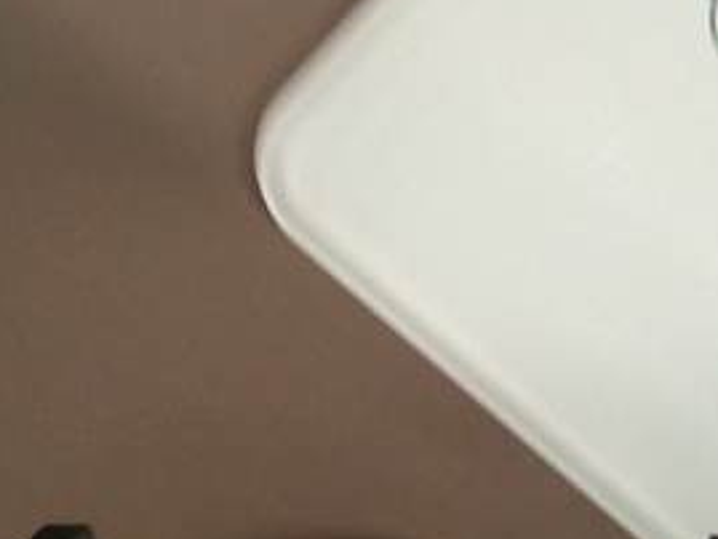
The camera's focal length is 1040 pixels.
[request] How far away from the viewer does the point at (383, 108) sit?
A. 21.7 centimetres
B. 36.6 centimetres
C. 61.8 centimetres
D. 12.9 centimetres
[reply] B
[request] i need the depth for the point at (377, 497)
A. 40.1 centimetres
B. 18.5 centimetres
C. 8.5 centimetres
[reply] A
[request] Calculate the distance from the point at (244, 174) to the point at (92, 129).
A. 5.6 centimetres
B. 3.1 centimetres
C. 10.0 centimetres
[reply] A
